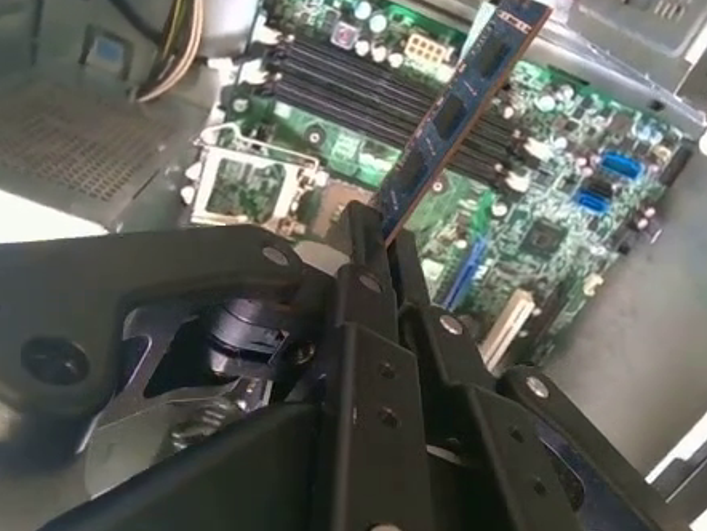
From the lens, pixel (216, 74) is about 34.2 centimetres away.
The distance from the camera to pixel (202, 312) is 10.3 centimetres.
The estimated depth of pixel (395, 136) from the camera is 34.0 centimetres.
